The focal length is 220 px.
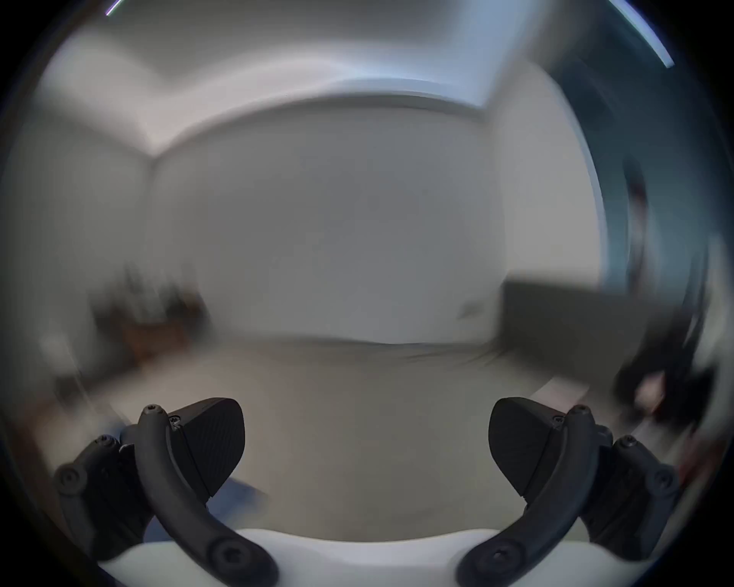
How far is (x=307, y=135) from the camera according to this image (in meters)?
1.33

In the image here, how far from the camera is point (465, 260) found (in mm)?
1423

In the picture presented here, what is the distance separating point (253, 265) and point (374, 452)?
138.7 cm

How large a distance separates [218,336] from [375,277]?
1302mm

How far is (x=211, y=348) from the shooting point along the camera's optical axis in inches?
40.30

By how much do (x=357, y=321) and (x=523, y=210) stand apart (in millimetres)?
1451

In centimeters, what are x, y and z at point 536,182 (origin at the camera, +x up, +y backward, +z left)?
(75.3, -104.6, -113.7)

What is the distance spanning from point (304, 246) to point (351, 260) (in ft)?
1.09

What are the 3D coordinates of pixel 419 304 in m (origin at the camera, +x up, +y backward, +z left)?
(-0.071, -1.447, -0.352)

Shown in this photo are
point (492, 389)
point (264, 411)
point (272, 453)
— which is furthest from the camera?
point (492, 389)

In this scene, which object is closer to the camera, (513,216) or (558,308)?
(558,308)

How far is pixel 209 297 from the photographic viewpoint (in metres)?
1.41

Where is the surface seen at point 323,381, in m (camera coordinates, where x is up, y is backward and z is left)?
(-0.372, -0.871, 0.186)

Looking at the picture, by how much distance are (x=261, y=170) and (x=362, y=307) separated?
4.215 feet

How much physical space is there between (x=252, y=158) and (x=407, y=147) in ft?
3.92

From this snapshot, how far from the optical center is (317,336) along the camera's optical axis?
4.762ft

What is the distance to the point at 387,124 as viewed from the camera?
132.6 centimetres

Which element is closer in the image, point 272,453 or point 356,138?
point 272,453

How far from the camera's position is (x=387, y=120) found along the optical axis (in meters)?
1.32

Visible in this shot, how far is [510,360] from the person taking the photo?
113.5 centimetres

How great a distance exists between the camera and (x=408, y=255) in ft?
4.64

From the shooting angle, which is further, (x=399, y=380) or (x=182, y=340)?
(x=182, y=340)

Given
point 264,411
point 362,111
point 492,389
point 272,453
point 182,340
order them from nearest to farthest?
point 272,453 < point 264,411 < point 492,389 < point 182,340 < point 362,111
